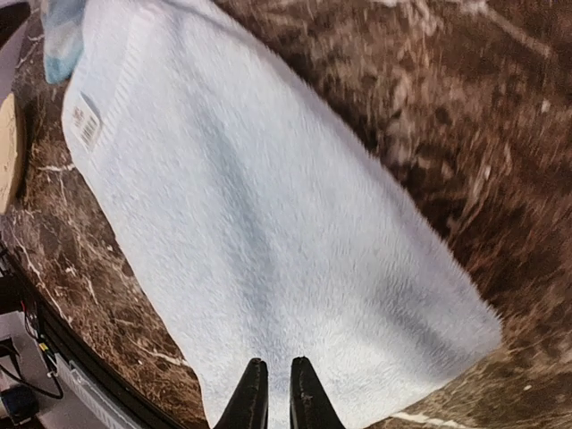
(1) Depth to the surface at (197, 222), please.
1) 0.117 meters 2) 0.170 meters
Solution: 2
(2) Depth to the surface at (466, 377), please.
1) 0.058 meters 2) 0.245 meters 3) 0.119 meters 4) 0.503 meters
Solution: 3
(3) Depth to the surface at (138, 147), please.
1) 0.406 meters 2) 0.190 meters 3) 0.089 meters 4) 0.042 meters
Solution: 2
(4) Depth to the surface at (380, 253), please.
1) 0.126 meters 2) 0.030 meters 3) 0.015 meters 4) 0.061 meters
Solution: 1
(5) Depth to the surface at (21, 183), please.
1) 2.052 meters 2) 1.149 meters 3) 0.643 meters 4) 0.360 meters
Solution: 4
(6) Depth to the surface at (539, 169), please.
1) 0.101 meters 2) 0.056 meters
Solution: 1
